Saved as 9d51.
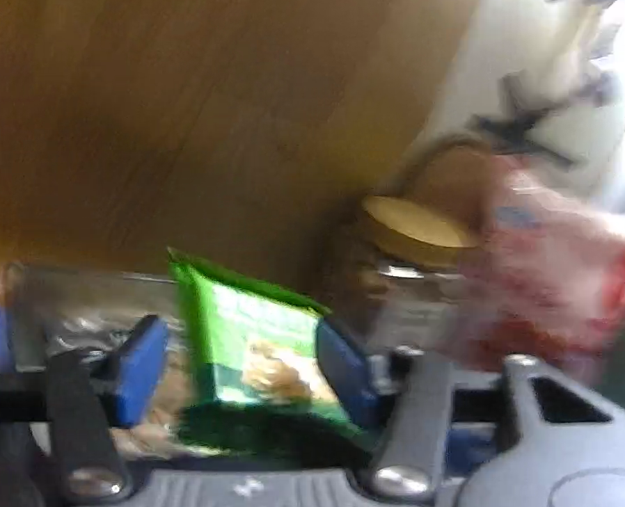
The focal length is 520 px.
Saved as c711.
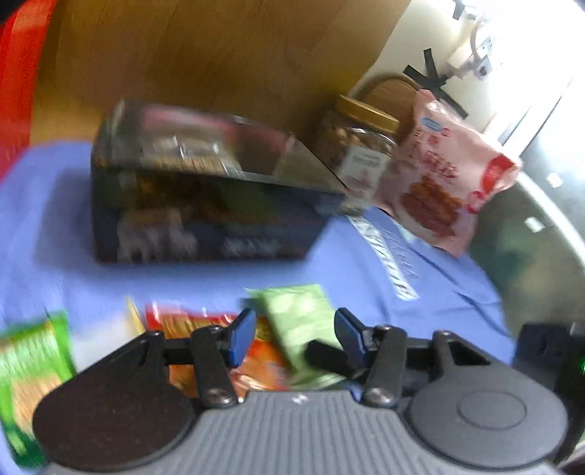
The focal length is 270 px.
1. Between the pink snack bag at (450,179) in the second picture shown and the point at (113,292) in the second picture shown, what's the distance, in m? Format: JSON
{"estimate_m": 0.442}
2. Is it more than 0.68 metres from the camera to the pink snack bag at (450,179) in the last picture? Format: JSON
{"estimate": false}
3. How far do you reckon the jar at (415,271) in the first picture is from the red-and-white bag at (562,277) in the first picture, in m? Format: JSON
{"estimate_m": 0.177}
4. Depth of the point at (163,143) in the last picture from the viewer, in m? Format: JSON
{"estimate_m": 0.226}
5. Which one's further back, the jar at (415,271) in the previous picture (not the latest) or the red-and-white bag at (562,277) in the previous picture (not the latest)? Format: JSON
{"estimate": "red-and-white bag"}
